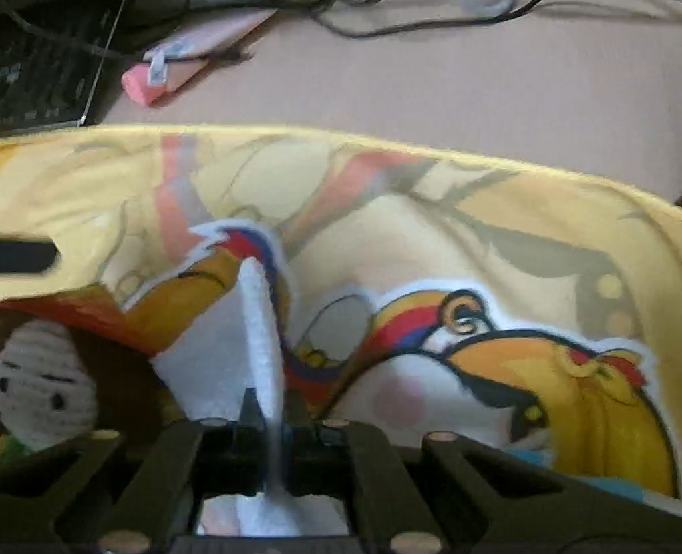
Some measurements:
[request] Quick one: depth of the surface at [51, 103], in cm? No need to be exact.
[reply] Around 31 cm.
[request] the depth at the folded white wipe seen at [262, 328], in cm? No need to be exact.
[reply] The camera is 14 cm from the folded white wipe seen at [262, 328].
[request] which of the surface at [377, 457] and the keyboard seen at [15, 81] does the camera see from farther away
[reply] Looks like the keyboard seen at [15, 81].
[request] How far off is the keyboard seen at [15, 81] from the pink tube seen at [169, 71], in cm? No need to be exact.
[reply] Approximately 16 cm.
